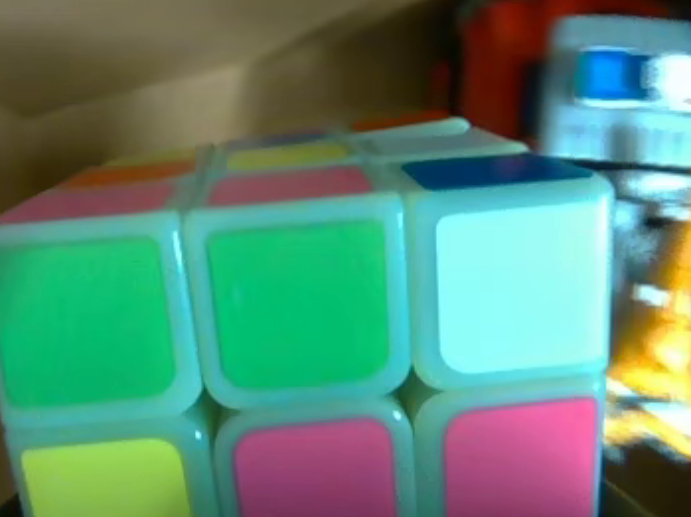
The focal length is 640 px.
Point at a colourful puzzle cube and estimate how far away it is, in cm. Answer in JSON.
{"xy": [314, 462], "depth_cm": 6.1}
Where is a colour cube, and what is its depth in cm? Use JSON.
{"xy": [224, 289], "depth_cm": 5.6}
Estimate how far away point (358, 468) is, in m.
0.061
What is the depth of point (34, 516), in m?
0.060
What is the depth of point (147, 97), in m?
0.186
